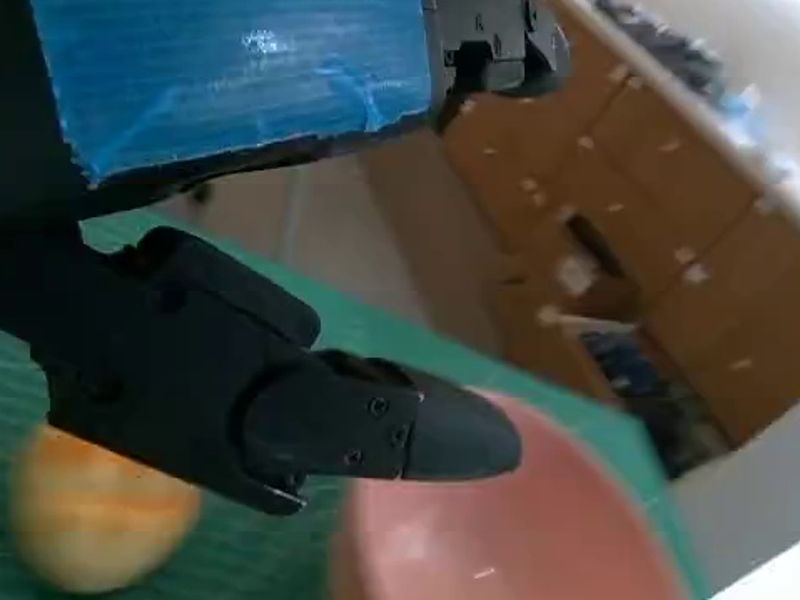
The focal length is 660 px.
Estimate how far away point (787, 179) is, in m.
1.82
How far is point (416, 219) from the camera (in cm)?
231.3
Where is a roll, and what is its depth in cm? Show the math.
Location: (99, 510)
Edge pixels: (10, 489), (169, 555)
Apparent size = √((169 - 10)² + (555 - 489)²) = 172 px
True size ≈ 7.0 cm
Distance from the camera = focal length · true size / apparent size = 660 · 7.0 / 172 = 26.9 cm
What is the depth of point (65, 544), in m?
0.26
